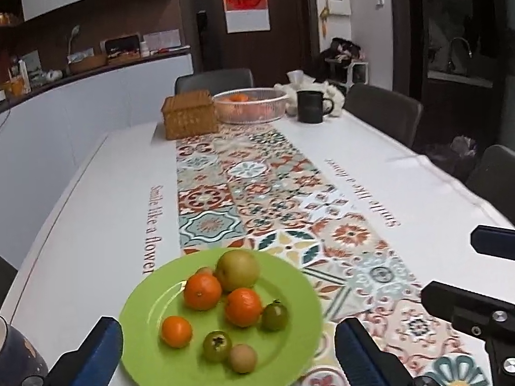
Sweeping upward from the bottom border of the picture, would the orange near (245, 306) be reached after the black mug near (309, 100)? No
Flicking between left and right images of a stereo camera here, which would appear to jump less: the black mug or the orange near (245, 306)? The black mug
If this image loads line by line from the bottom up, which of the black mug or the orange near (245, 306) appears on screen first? The orange
